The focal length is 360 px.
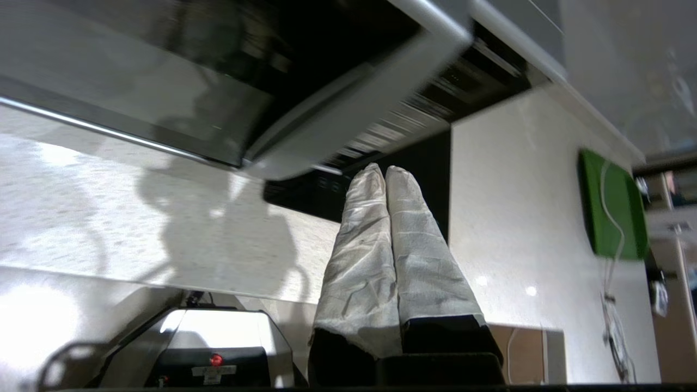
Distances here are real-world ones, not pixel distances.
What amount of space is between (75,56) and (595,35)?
836 mm

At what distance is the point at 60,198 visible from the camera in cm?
28.6

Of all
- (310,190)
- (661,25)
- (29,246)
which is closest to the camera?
(29,246)

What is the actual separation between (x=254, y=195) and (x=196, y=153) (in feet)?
0.236

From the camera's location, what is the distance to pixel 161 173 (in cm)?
33.5

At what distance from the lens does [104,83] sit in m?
0.314

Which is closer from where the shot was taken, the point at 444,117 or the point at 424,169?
the point at 444,117

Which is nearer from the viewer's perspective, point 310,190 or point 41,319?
point 41,319

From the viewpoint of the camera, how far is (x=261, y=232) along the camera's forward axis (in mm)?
384

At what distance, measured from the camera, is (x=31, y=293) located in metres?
0.267

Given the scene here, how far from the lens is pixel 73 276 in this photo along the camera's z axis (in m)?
0.282

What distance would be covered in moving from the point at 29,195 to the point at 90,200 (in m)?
0.039

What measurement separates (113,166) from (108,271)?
0.092 meters

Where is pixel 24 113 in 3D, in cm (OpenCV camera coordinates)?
(-26.0, -7.0, 28.2)

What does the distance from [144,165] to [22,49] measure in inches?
4.87

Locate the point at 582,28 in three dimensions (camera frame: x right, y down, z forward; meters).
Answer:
(0.448, -0.331, 0.674)

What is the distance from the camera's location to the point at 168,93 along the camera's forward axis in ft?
1.117

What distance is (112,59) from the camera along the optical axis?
317 mm

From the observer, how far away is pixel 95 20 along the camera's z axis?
30.5 cm

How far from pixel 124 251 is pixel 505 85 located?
330 millimetres

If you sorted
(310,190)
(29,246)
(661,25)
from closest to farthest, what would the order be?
(29,246) < (310,190) < (661,25)

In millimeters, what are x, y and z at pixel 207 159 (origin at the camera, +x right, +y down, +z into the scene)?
(-144, -42, 359)

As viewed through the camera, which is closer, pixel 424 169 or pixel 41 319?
pixel 41 319
